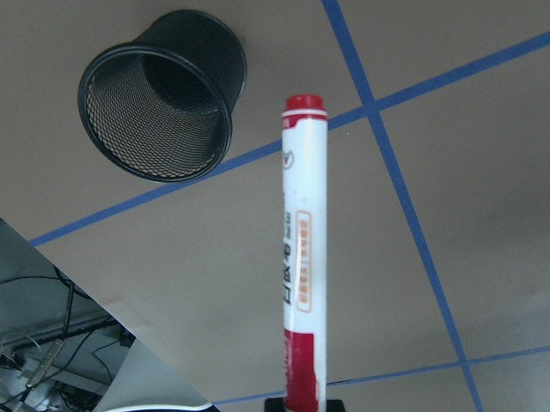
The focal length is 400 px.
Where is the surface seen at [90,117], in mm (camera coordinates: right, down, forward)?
(-112, -55, 242)

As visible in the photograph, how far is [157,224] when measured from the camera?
42.4 centimetres

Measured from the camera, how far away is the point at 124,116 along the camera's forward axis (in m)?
0.28

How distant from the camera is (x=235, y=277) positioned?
1.526 feet

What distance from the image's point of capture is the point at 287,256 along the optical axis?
12.6 centimetres

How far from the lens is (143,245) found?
1.459 ft

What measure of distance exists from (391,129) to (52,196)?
0.34 meters

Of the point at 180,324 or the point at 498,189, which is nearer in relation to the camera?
the point at 498,189

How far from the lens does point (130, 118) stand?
0.28 meters

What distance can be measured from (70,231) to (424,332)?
43.8cm

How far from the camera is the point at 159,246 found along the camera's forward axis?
1.455 feet

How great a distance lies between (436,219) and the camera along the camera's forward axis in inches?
15.29

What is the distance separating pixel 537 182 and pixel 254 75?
0.870 ft

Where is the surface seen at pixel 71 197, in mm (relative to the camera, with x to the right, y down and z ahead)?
(-209, -10, 410)

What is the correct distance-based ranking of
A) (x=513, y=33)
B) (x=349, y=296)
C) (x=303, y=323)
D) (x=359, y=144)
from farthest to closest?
(x=349, y=296) > (x=359, y=144) > (x=513, y=33) > (x=303, y=323)

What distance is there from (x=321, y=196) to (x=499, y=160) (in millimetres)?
287

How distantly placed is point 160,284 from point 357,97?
0.32m

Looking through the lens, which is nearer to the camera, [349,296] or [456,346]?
[349,296]

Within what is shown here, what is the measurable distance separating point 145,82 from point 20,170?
0.18 meters

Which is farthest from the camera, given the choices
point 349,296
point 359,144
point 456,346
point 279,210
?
point 456,346

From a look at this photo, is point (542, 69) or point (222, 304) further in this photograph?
point (222, 304)

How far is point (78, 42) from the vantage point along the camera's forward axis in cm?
31.2

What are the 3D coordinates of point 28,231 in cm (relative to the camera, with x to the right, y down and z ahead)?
(-27.6, 2.6, 44.6)
